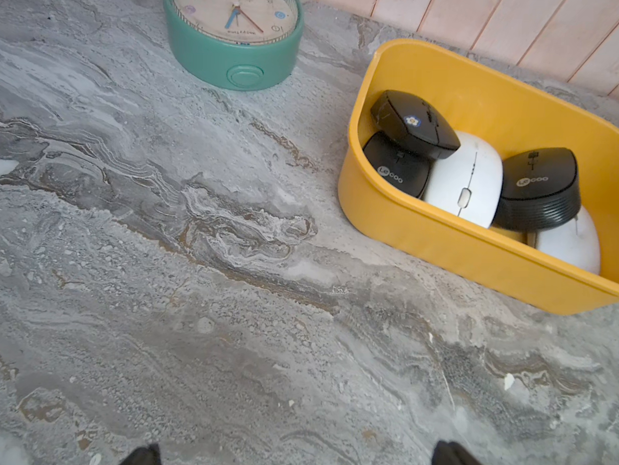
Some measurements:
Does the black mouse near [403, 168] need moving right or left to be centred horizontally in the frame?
Left.
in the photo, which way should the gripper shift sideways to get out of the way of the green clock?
Right.
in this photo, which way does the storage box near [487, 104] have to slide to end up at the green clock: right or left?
Left.
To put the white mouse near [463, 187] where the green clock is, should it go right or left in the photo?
Left.
